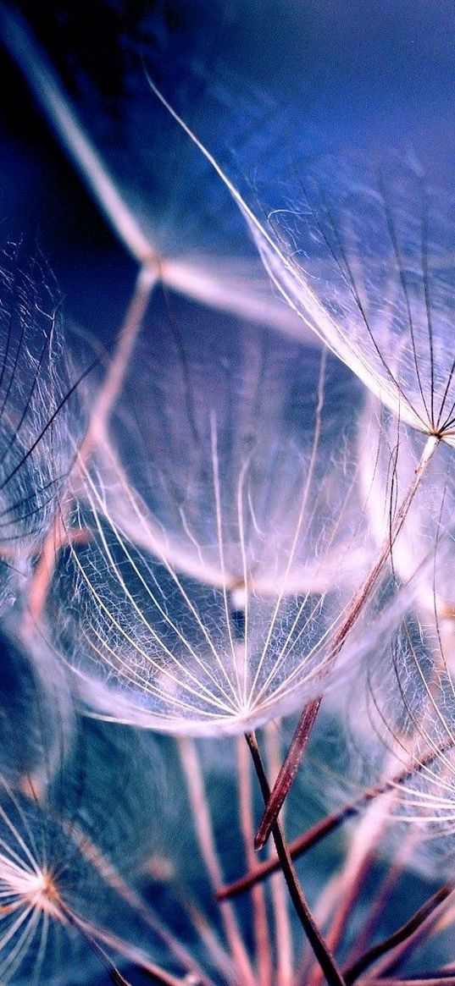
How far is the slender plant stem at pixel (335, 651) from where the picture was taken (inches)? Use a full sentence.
From the look of it, the slender plant stem at pixel (335, 651) is 1.3 inches from the camera.
